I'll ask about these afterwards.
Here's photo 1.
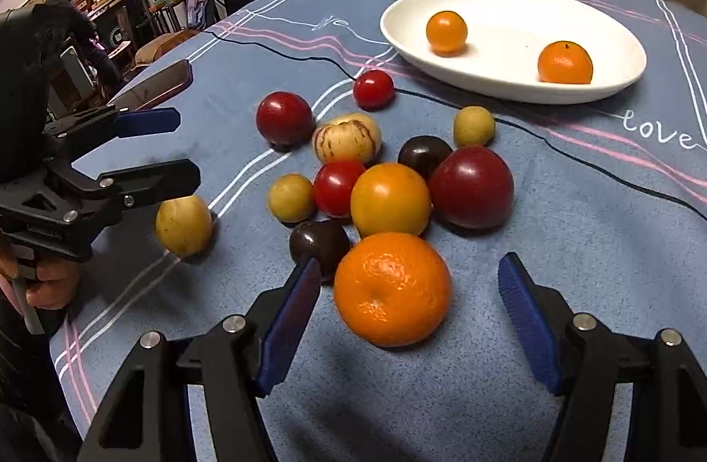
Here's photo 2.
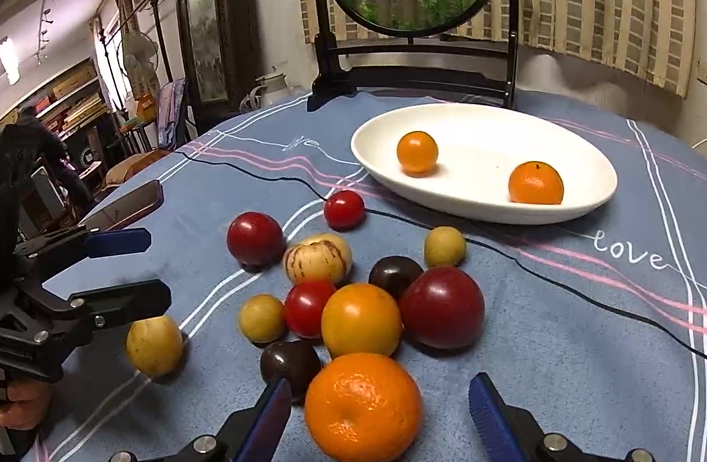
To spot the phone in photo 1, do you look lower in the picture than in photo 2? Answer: no
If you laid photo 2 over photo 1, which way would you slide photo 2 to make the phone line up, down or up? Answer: up
